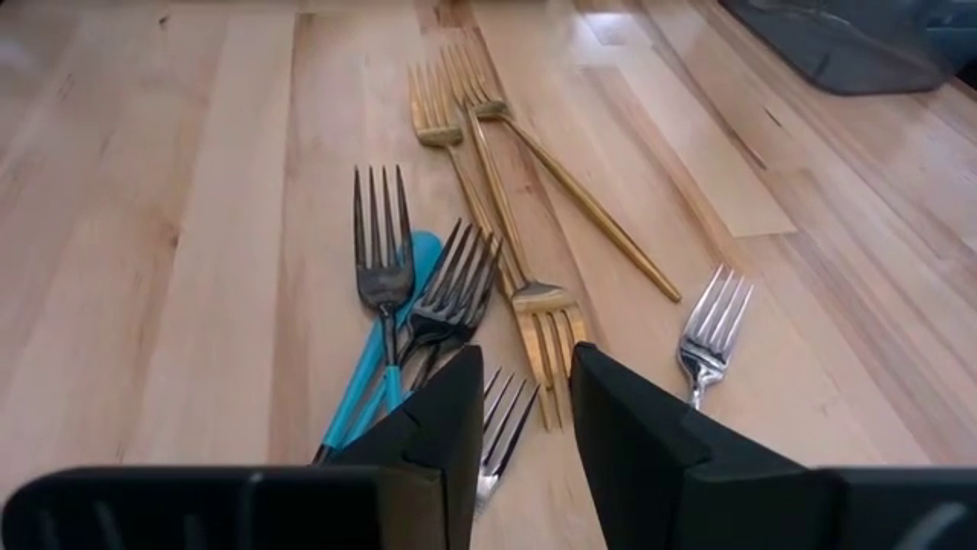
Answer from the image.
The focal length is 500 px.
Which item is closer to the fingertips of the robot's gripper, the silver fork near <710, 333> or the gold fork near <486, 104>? silver fork
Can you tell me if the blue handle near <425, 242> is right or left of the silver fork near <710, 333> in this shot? left
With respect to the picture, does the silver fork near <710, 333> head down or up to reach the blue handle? up
